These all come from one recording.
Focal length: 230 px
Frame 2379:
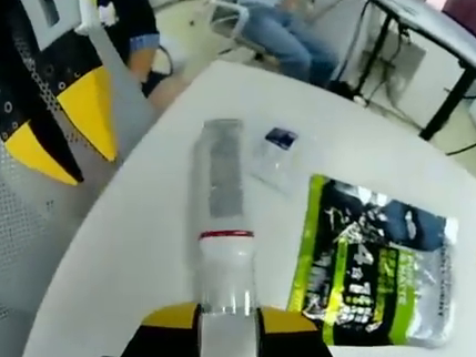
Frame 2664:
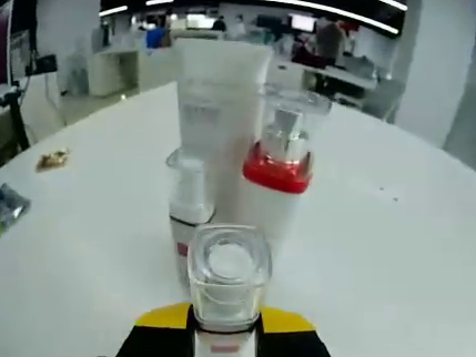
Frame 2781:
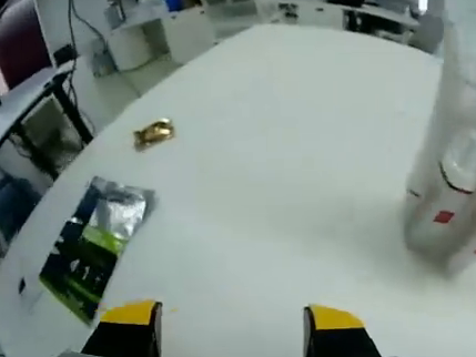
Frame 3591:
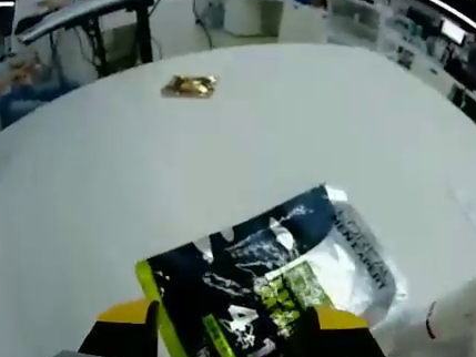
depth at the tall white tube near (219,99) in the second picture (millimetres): 130
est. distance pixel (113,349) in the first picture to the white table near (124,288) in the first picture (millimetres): 39
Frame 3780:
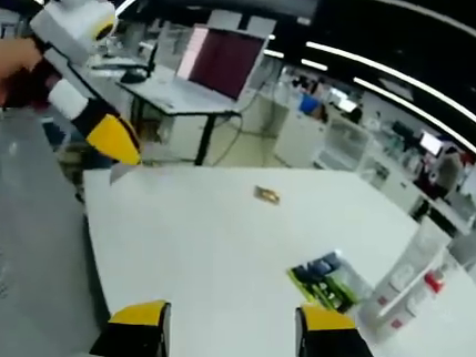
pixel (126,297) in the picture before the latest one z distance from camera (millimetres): 114
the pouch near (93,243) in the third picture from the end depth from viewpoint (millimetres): 209
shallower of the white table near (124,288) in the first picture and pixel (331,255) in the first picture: white table near (124,288) in the first picture
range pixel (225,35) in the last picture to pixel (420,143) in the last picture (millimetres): 5151
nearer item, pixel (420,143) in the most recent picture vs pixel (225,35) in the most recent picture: pixel (225,35) in the most recent picture
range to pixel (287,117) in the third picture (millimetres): 312
